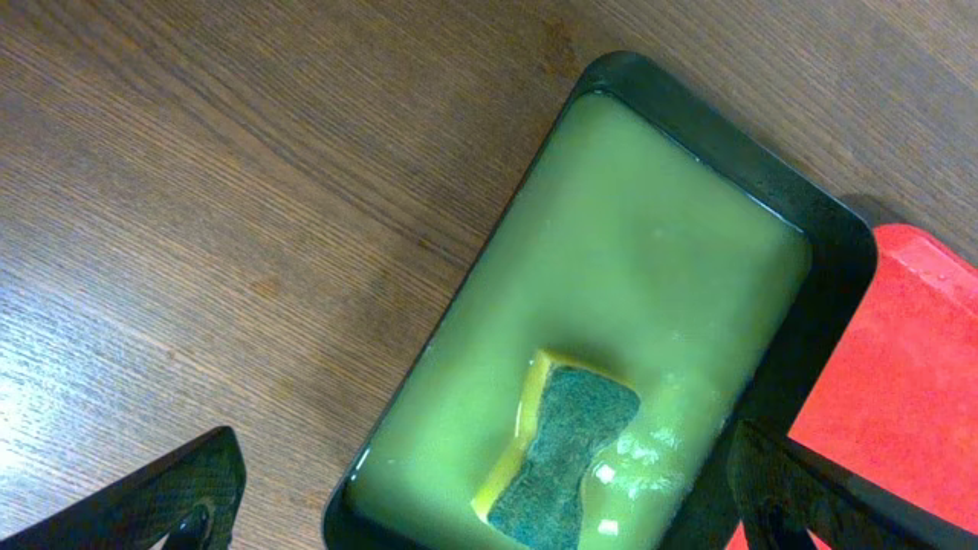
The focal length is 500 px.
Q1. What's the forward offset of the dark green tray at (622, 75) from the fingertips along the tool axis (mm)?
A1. Approx. 193 millimeters.

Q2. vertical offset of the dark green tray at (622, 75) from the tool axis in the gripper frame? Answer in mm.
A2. You'd move 53 millimeters up.

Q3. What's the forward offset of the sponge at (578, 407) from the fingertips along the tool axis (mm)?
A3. Approx. 122 millimeters.

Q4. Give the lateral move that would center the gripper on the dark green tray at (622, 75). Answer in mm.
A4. Should be 66 millimeters right.

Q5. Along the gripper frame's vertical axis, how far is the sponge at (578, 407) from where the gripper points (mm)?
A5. Move the gripper 94 millimeters down.

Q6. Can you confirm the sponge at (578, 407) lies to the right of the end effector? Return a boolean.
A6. True

